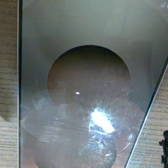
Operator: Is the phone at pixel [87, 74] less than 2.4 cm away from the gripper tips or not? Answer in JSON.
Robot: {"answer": false}
